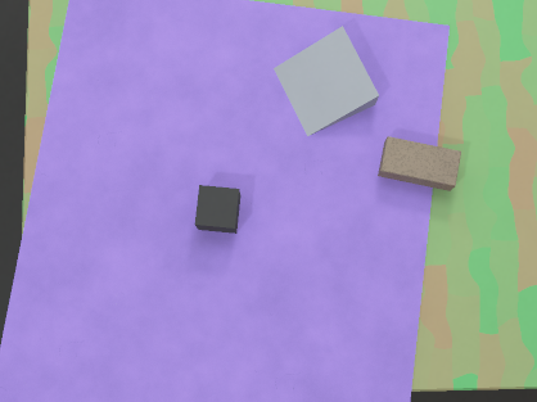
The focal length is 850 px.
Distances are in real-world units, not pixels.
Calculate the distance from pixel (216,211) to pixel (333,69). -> 0.174 m
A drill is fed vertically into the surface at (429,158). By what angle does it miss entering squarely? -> 0 deg
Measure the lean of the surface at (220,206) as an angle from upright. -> 90 deg
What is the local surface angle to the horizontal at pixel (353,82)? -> 24 deg
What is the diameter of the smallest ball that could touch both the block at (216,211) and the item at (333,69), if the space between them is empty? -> 0.085 m
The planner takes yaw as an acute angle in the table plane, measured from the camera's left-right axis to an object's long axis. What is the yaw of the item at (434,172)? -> 12 deg
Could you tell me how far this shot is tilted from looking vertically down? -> 9 deg
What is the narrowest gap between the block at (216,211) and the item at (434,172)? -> 0.129 m
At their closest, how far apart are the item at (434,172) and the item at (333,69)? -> 0.037 m
